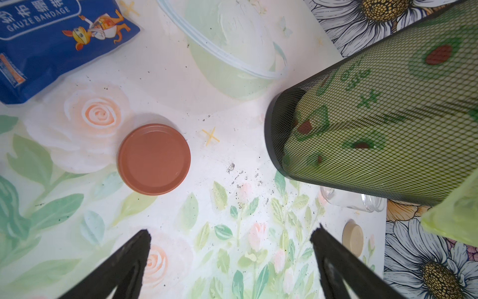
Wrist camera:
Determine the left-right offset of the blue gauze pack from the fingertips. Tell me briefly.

0.160 meters left, more or less.

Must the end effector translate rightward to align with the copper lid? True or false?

false

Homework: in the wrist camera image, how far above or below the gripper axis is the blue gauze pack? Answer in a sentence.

Nudge it 0.099 meters up.

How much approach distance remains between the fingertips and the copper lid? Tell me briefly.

Around 0.107 meters forward.

